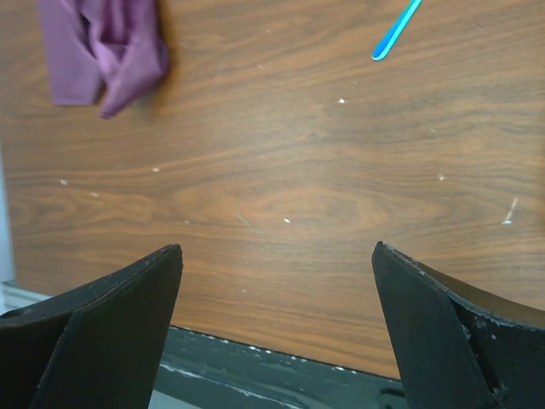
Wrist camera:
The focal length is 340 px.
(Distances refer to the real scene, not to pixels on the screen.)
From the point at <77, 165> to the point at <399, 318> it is 59 centimetres.
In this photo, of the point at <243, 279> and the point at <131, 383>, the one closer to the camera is the point at <131, 383>.
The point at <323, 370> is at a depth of 38 centimetres.
